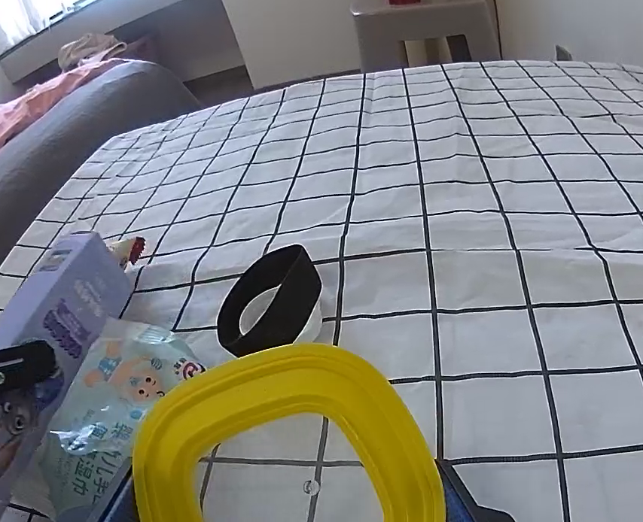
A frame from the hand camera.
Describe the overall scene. A bed with a checked sheet fills most of the view, with a yellow rounded frame, a black band, a wipes-style packet and a purple box near the front. A grey padded bed edge with pink fabric on it is at the upper left, and a pale plastic stool stands at the back.
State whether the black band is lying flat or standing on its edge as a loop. The black band is standing on its edge as an open loop.
Give me the range from the camera to the purple box located at <60, 324>. Give it in cm. Just the number. 19.3
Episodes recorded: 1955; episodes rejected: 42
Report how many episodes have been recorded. 1955 episodes have been recorded.
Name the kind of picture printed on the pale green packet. a cartoon baby
